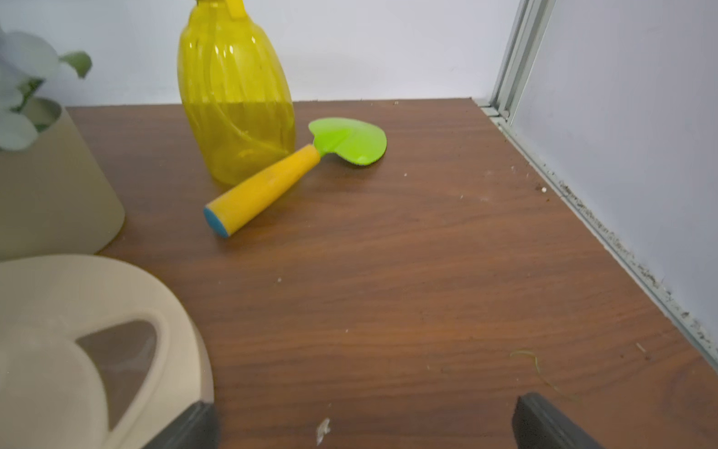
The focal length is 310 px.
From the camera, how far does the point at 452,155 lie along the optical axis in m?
0.34

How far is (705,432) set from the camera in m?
0.15

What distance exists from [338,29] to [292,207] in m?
0.24

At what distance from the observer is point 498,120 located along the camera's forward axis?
45.4cm

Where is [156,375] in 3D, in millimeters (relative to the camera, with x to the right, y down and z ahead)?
(-92, 64, 132)

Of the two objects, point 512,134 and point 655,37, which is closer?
point 655,37

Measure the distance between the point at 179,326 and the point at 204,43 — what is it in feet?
0.57

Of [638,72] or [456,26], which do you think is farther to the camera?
[456,26]

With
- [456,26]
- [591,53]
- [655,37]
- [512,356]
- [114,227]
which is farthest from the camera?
[456,26]

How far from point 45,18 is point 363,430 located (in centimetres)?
49.0

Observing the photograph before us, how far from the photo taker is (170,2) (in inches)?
13.40

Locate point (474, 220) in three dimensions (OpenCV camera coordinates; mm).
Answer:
(97, -2, 263)

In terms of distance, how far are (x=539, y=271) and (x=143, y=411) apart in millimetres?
248

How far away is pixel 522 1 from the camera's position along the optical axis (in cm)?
40.0

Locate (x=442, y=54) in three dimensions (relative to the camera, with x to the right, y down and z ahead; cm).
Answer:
(11.0, -20.8, 42.1)

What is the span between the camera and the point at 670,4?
26.6cm

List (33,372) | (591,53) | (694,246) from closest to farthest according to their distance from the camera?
(33,372) < (694,246) < (591,53)

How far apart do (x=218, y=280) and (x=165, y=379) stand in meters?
0.08

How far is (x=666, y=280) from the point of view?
0.27m

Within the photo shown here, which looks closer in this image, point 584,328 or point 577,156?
point 584,328

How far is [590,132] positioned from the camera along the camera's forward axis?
338 millimetres

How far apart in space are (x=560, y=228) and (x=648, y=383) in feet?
0.40

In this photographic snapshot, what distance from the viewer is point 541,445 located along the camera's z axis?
8.0 cm
